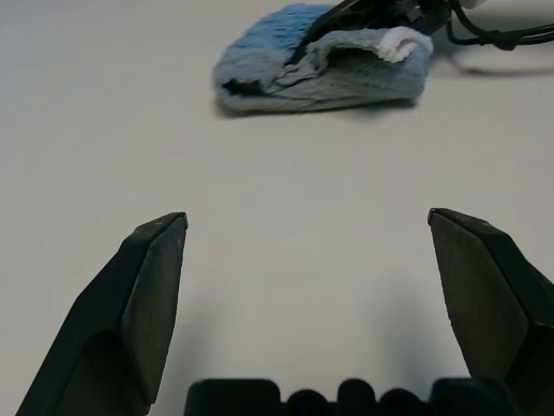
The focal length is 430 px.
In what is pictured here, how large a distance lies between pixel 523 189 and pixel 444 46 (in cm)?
17.9

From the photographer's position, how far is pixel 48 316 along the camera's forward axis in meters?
0.194

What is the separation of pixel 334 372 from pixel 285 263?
6.0 cm

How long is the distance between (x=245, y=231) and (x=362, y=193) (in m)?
0.069

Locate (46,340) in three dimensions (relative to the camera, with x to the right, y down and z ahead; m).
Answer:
(-0.101, 0.058, 0.184)

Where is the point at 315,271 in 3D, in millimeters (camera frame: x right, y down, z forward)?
(18, 30, 201)

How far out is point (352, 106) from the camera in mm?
306

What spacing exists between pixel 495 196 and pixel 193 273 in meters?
0.163

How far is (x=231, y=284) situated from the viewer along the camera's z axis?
0.658ft

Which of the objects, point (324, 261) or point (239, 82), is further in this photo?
point (239, 82)

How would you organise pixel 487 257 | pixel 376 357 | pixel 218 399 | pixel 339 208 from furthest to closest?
pixel 339 208, pixel 376 357, pixel 487 257, pixel 218 399

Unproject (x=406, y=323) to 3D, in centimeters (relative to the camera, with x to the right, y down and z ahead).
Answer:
(5.4, 4.8, 17.6)

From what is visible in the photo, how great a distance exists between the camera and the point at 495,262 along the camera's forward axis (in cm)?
10.2

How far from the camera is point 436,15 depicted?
0.290 m

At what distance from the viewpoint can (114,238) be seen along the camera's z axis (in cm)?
23.0

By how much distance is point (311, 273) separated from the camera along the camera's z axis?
20.0 centimetres

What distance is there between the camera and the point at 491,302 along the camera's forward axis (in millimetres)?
101

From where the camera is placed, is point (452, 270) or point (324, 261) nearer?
point (452, 270)

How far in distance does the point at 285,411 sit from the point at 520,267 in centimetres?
6.9

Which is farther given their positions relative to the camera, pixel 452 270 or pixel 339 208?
pixel 339 208

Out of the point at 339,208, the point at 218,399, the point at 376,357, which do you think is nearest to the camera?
the point at 218,399

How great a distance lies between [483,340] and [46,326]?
17.9 cm

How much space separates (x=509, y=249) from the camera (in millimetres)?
105
